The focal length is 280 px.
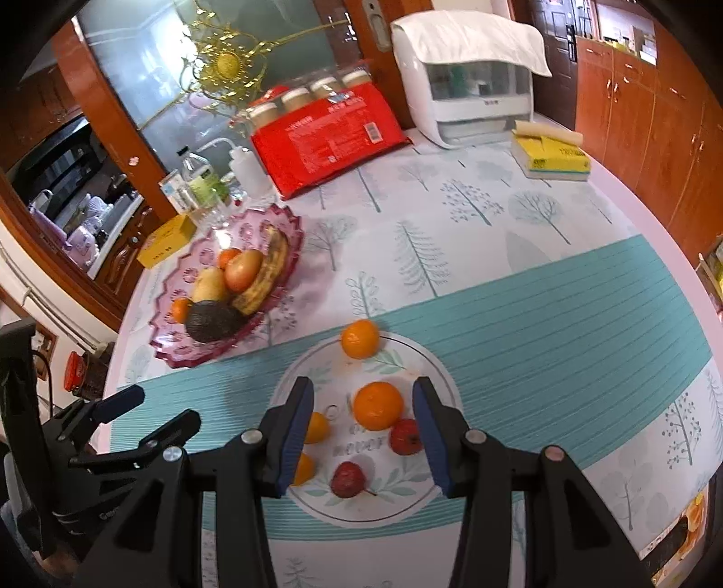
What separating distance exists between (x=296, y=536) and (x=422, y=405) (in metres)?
0.225

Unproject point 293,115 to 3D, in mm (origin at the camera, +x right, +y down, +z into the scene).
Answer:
(-128, -361, 405)

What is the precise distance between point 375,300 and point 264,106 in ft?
1.410

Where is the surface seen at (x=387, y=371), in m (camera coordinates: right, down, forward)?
(0.024, 0.061, 0.272)

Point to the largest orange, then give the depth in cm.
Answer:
(377, 405), 22.0 cm

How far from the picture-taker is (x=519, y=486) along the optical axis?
62mm

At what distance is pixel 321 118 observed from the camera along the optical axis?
1.387 ft

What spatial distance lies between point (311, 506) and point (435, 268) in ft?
0.978

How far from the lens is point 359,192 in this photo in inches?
18.08

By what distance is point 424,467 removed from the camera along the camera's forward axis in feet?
0.696

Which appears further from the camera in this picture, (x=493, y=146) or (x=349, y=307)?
(x=493, y=146)

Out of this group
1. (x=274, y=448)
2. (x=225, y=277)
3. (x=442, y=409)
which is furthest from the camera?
(x=225, y=277)

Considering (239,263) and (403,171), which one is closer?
(239,263)

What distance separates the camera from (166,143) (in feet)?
1.635

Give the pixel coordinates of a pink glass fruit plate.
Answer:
(289, 235)

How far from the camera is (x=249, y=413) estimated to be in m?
0.285

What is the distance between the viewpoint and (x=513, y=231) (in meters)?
0.323

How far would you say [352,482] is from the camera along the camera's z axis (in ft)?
0.647

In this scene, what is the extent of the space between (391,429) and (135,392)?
23.8 centimetres

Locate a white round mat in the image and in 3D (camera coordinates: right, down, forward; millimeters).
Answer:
(434, 362), at (71, 51, 264)
